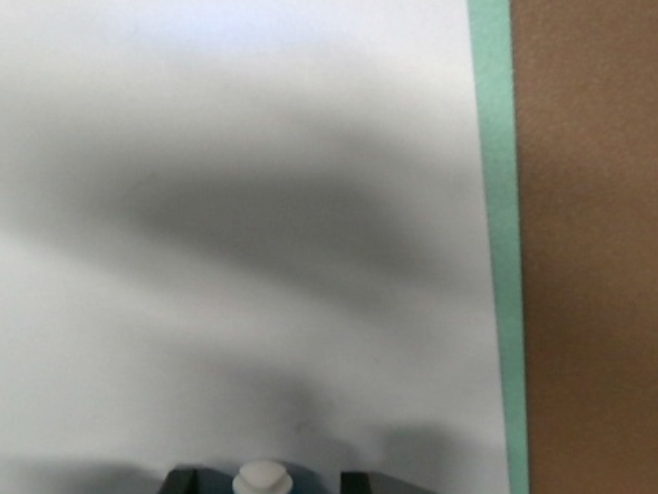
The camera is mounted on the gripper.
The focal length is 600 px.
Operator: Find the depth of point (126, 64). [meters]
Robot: 0.134 meters.
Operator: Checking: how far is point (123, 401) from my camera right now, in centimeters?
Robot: 14.9 centimeters.
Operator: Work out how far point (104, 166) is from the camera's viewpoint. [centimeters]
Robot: 13.8 centimeters.
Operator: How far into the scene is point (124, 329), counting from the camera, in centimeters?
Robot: 14.5 centimeters.
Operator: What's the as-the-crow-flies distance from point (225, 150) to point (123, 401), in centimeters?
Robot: 6.9 centimeters.
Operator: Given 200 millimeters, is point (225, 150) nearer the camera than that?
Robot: Yep.
